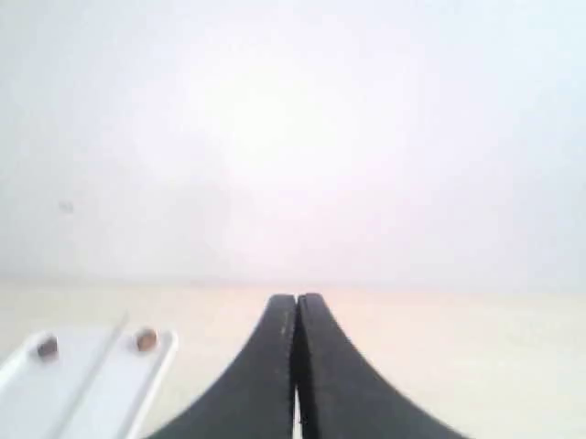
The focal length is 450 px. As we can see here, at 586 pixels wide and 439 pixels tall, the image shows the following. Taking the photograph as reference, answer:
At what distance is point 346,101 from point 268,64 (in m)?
0.111

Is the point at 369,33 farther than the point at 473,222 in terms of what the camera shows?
No

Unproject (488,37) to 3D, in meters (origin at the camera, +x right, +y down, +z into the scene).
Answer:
(0.240, -0.201, 0.555)

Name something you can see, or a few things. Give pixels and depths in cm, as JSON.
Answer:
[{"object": "skewer", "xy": [96, 365], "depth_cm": 51.0}]

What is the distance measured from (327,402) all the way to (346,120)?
1.810 feet

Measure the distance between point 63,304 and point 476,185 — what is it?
23.50 inches

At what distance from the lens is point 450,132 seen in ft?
1.949

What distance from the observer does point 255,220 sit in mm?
658

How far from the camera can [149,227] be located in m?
0.674

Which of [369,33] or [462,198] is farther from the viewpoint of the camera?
[462,198]

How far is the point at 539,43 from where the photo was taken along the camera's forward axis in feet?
1.808

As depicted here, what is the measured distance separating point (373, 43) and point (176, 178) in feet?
1.060

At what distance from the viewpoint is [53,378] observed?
1.610 feet

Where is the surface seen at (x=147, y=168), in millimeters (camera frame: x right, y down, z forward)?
(-204, -47, 643)

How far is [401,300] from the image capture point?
24.97 inches

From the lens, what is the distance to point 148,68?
595 mm

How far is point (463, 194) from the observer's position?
0.618 metres

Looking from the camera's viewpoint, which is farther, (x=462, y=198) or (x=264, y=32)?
(x=462, y=198)
